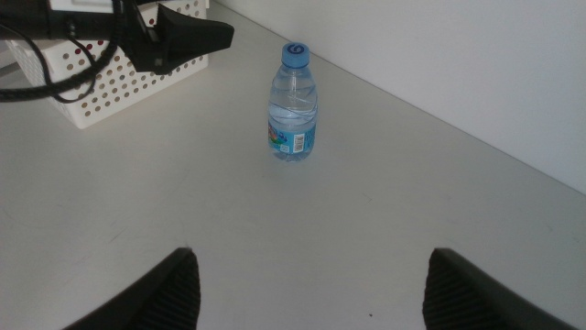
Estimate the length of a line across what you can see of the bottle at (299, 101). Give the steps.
Physical size: about 6.0 cm
Endpoints: (269, 101), (317, 101)
Apparent size = 317 - 269 = 48 px
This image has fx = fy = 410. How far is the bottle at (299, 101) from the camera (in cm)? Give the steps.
Distance = focal length * physical size / apparent size = 410 * 6.0 / 48 = 51.2 cm
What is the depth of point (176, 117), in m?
0.634
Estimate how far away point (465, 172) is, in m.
0.592
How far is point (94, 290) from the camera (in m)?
0.441
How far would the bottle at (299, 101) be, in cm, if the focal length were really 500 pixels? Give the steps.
Distance = focal length * physical size / apparent size = 500 * 6.0 / 48 = 62.5 cm
